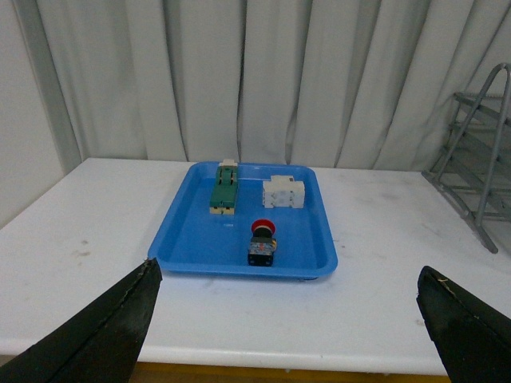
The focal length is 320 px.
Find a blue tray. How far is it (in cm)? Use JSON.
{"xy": [192, 243], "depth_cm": 50.9}
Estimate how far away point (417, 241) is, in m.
0.533
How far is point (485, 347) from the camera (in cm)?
7.4
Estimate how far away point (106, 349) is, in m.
0.072
